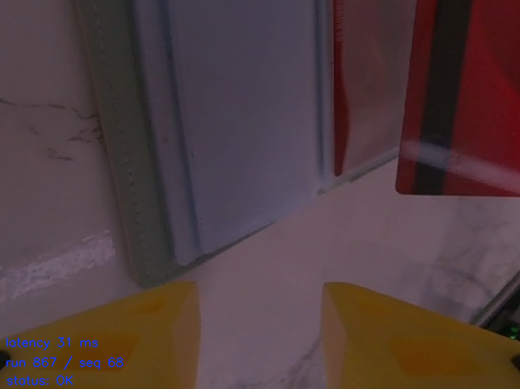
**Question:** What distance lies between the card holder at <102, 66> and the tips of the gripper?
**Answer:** It's 7.2 centimetres.

